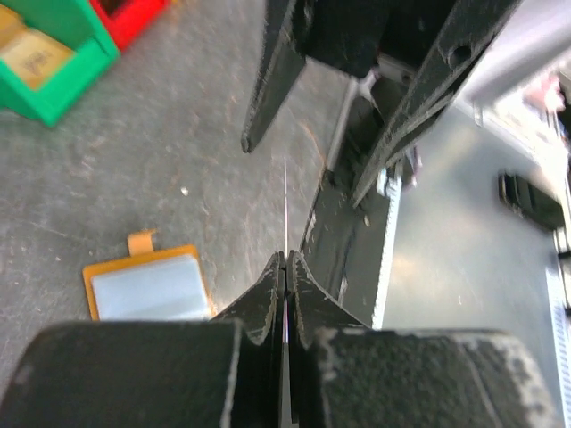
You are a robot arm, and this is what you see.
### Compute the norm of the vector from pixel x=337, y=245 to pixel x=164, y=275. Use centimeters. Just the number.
21.5

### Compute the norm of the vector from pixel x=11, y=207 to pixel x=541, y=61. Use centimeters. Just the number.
79.2

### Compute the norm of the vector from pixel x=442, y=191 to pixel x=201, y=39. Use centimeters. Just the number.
44.6

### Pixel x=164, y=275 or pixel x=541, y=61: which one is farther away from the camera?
pixel x=541, y=61

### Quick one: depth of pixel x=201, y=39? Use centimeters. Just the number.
48.7

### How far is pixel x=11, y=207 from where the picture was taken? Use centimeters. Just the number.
30.9

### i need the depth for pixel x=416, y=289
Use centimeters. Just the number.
47.6

